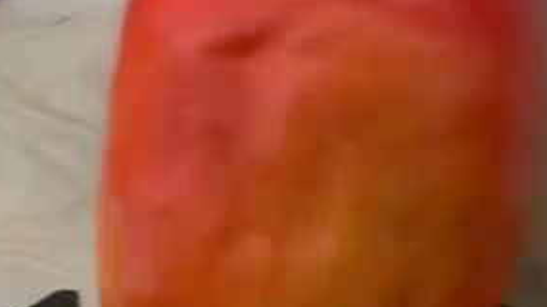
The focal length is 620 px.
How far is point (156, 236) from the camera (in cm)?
7.5
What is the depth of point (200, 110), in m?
0.074
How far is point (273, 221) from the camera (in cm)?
7.0
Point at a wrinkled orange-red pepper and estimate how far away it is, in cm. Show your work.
Location: (329, 87)
Opposite edges: (100, 203), (523, 203)
Apparent size = 523 − 100 = 423 px
Physical size ≈ 5.2 cm
Distance = focal length × physical size ÷ apparent size = 620 × 5.2 ÷ 423 = 7.6 cm
